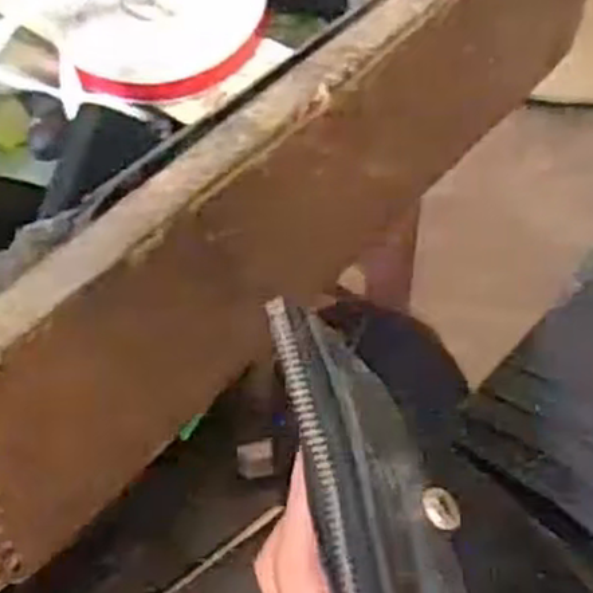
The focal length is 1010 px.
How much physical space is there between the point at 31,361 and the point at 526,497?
0.146 metres

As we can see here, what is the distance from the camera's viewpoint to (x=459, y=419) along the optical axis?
0.280 meters

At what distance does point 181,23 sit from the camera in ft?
1.412

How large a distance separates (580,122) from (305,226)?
1.372 metres

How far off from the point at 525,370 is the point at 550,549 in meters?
0.058

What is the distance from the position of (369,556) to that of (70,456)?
0.165 meters

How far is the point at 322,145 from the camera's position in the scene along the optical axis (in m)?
0.372

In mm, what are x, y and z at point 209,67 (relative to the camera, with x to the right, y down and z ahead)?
(-35, -94, 422)

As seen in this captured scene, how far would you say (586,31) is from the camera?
5.181 ft

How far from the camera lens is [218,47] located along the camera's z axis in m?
0.425

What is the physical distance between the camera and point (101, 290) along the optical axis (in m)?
0.310

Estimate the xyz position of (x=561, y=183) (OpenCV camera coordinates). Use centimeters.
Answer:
(45.1, -19.3, 168.8)

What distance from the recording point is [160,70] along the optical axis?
0.422 m

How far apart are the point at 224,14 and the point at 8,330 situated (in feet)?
0.642

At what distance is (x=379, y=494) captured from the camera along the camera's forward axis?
0.216m

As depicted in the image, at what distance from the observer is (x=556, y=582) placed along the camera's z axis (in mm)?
244

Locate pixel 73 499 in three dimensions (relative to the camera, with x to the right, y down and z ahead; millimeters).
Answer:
(-78, 72, 361)
